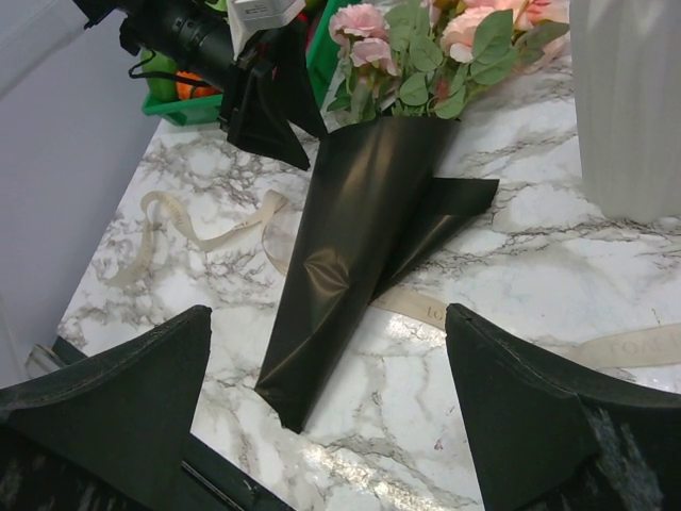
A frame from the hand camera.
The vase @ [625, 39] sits 191mm from the camera.
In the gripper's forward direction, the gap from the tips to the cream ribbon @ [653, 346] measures 59mm.
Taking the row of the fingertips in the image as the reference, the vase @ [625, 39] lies above it.
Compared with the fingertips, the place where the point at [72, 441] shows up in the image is lower.
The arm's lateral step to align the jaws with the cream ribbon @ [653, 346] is 229mm to the right.
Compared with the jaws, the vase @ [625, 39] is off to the right.
